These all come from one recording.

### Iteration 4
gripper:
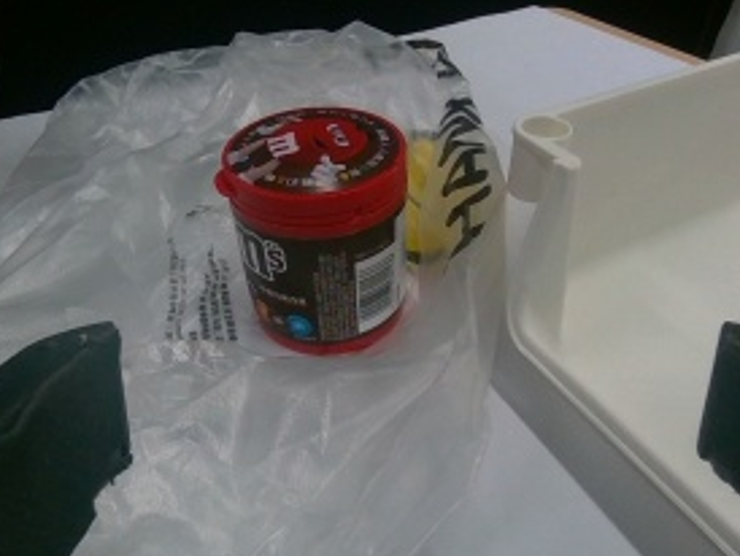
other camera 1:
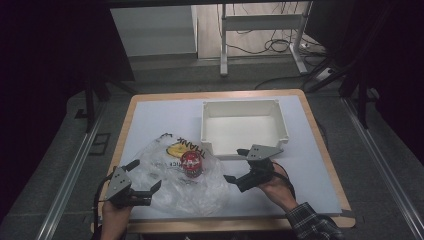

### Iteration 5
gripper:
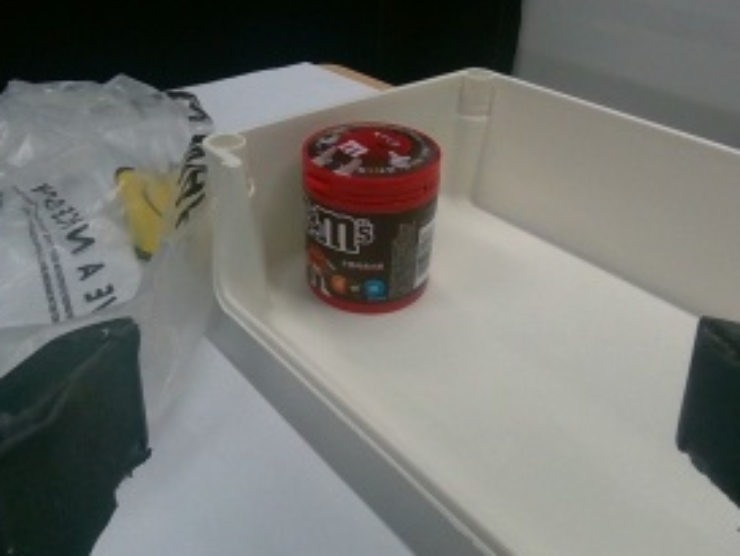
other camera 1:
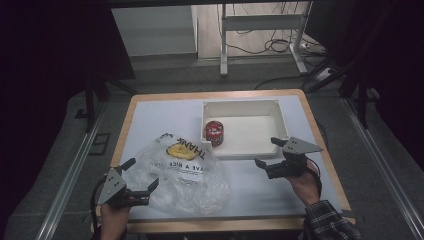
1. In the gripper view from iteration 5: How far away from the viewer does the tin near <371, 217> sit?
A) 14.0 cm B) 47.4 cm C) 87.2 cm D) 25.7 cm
D
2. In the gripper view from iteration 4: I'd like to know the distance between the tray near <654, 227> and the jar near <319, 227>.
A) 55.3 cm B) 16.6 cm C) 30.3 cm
B
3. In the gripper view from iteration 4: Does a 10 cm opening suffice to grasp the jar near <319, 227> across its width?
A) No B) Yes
B
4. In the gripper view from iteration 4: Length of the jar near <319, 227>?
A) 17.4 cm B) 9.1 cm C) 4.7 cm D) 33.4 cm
B
